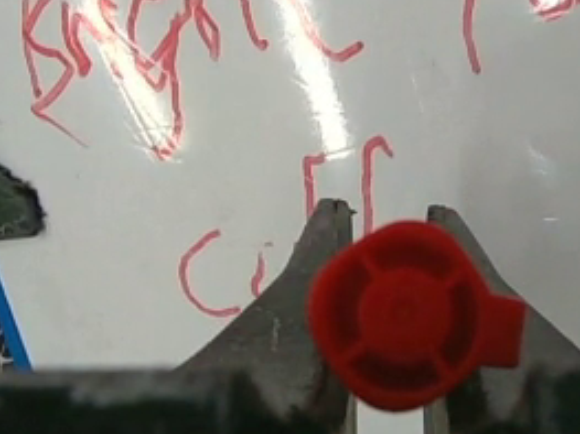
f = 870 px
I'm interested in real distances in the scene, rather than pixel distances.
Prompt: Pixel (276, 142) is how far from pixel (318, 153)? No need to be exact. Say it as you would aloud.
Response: twelve millimetres

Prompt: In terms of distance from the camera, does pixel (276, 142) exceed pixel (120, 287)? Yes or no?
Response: no

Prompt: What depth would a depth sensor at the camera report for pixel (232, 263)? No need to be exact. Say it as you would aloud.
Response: two hundred forty-eight millimetres

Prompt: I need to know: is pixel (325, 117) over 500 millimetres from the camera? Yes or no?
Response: no

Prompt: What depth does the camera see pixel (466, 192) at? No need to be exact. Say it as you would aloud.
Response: two hundred six millimetres

